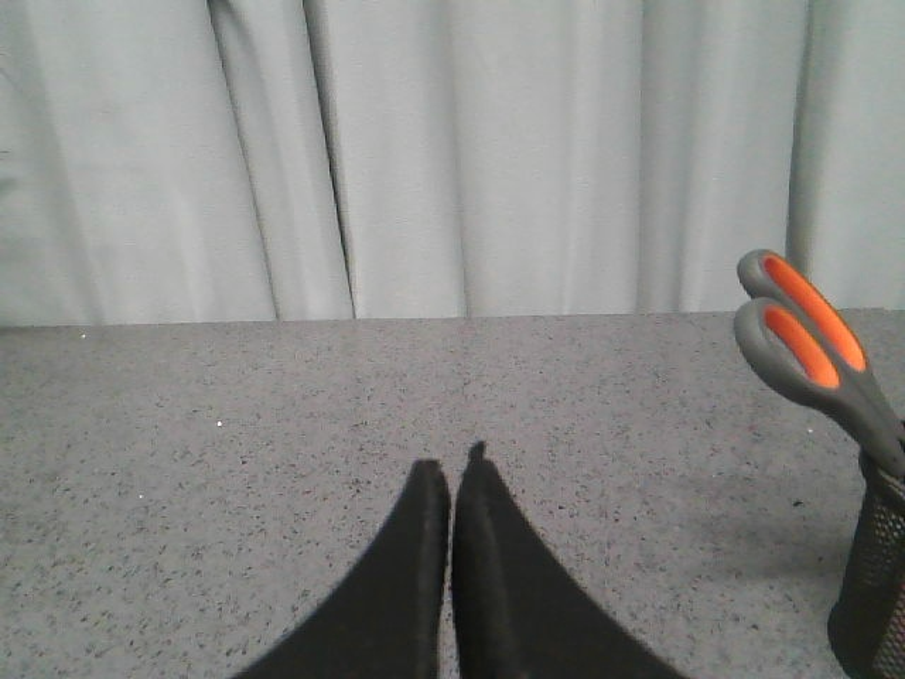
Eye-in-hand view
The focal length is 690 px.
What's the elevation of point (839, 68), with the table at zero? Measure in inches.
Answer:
8.1
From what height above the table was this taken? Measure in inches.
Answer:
10.5
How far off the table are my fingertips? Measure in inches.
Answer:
7.4
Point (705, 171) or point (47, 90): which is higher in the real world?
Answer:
point (47, 90)
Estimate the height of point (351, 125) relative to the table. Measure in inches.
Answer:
6.9
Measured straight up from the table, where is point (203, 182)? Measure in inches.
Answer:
5.2
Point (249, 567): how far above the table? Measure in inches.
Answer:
0.0
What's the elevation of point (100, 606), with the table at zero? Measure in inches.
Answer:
0.0
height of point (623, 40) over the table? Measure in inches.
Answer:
9.2
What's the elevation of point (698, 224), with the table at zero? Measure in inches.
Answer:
3.2
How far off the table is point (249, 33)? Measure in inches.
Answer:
9.7
